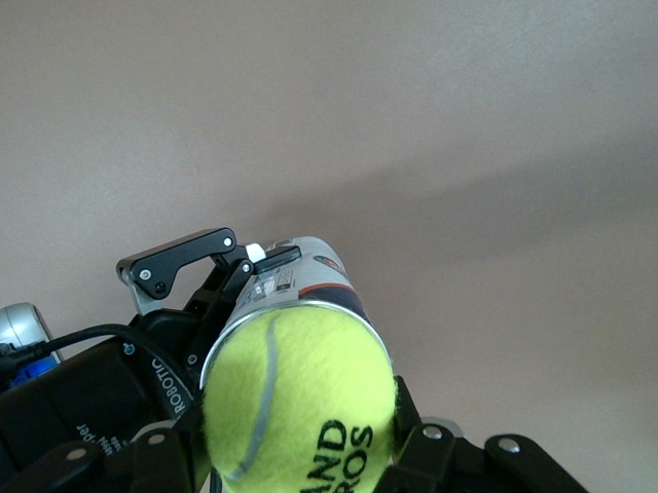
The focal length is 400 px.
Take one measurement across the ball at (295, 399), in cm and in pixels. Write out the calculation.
Real span ≈ 5.9 cm
Edge pixels: (205, 399), (395, 399)
Span in pixels = 395 - 205 = 190 px
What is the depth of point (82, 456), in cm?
10.3
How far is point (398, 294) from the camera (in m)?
0.419
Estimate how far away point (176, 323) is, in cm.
21.0
